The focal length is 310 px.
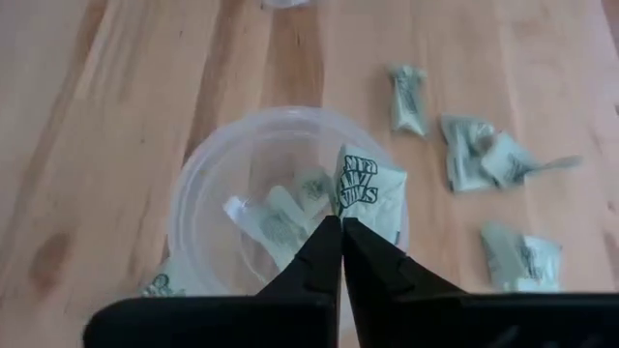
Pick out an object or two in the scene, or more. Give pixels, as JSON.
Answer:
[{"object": "Stevia sachet", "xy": [369, 194]}]

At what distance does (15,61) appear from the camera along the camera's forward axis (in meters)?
0.234

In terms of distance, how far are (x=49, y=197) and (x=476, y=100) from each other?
0.295 m

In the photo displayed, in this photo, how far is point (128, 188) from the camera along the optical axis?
0.200 m

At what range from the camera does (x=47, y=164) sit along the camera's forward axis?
205 millimetres

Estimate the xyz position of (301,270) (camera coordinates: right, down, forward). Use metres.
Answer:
(-0.002, 0.021, 0.069)

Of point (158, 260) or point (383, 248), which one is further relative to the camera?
point (158, 260)

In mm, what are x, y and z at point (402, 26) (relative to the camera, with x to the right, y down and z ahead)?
(72, -120, 251)

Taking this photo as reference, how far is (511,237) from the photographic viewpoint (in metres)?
0.191

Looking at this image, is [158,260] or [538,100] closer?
[158,260]

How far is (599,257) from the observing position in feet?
0.616

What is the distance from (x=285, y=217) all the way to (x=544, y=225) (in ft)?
0.527

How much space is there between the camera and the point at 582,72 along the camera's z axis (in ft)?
0.777

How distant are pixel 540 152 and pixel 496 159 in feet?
0.129

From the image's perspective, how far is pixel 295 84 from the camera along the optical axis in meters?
0.229

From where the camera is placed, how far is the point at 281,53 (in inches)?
9.41

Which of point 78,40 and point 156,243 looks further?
point 78,40

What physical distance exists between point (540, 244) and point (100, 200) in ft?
0.899
